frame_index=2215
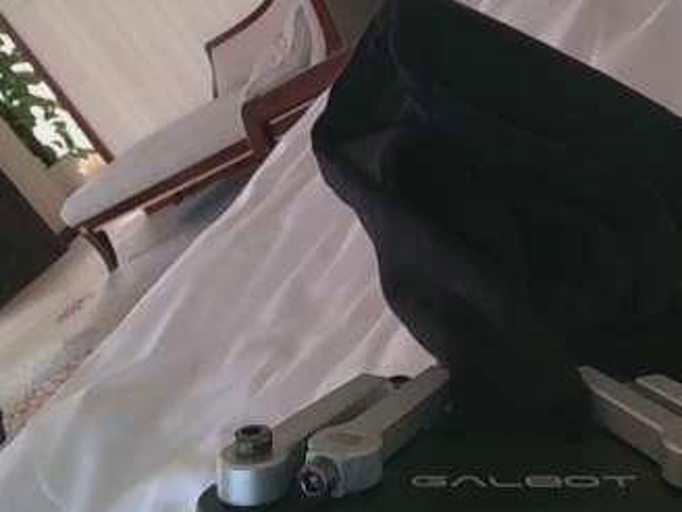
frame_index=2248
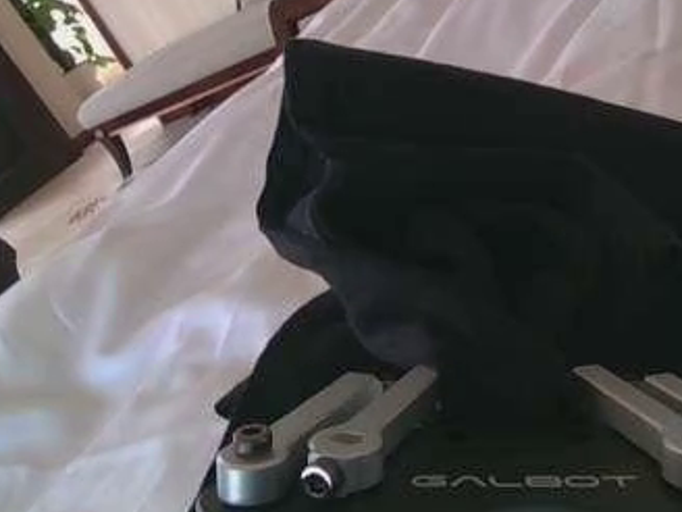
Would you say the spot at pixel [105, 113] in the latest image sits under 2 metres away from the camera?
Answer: no
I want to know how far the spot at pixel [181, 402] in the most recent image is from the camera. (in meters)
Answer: 0.4 metres, roughly.
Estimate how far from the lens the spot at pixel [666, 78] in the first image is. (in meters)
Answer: The depth is 0.5 metres.
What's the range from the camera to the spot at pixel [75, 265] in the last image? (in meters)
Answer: It's 0.6 metres away.
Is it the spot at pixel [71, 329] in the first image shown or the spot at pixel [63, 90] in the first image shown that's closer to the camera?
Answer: Pretty sure it's the spot at pixel [71, 329] in the first image shown.
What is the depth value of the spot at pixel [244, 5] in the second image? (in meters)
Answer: That's 3.9 metres.
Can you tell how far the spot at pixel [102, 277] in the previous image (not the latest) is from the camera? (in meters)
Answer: Close to 4.1 metres.
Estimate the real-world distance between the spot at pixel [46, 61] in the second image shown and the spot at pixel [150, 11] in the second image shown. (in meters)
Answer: They're about 1.3 metres apart.
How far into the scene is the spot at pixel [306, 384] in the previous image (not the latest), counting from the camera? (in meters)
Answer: The spot at pixel [306, 384] in the previous image (not the latest) sits about 0.5 metres away.
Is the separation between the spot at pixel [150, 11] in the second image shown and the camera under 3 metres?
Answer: no
